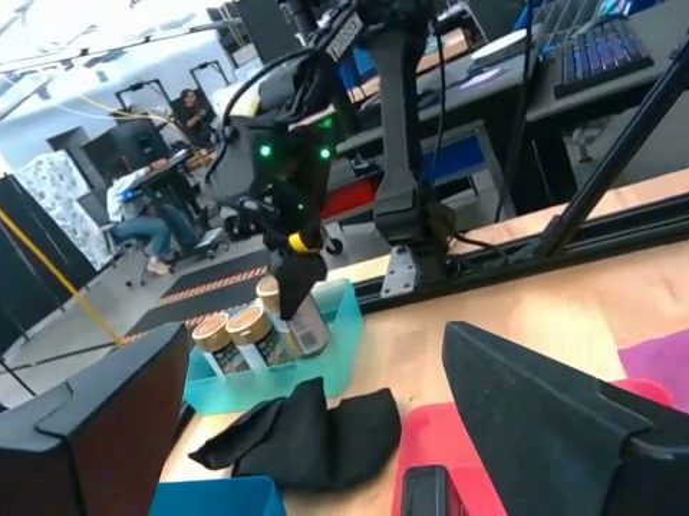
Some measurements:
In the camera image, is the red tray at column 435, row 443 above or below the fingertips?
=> below
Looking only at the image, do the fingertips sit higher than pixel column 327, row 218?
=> no
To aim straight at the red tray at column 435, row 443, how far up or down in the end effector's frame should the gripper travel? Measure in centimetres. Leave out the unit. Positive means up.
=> -23.2
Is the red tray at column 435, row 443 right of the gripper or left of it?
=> right
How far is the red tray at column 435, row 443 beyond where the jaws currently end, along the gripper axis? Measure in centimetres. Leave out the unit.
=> 22.9
